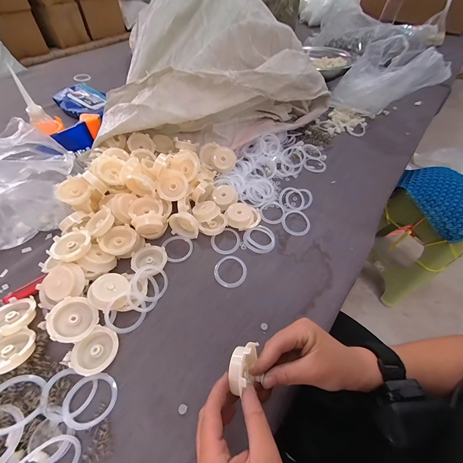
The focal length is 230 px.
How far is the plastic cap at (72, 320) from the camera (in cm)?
30.1
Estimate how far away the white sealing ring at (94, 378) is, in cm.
26.7
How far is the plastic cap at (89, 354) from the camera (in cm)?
29.6
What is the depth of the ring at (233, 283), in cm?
37.8
